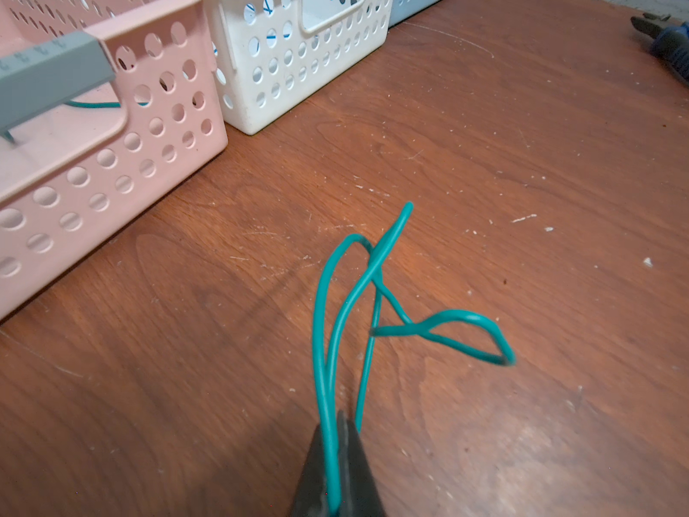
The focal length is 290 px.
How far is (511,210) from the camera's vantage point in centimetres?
19.1

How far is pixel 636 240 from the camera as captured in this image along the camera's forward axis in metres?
0.183

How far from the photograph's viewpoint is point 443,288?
15.7cm

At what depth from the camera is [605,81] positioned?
28.6cm

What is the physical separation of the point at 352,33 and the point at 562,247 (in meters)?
0.218

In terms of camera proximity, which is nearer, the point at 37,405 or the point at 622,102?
the point at 37,405

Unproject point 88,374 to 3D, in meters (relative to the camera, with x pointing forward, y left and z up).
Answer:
(0.124, 0.114, -0.048)

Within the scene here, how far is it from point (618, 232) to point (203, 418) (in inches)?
9.94

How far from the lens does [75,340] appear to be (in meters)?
0.131

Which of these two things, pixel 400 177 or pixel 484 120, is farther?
pixel 484 120

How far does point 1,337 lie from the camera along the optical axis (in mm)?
130

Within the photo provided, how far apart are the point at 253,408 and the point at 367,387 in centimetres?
4.9

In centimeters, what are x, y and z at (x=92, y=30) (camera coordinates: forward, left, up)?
(10.7, 9.4, 8.0)

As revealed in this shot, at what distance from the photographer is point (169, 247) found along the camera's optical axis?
16.0cm

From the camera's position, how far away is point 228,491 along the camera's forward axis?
0.106 m

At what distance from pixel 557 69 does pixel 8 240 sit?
425 mm

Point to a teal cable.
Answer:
(393, 233)

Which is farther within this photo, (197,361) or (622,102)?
(622,102)
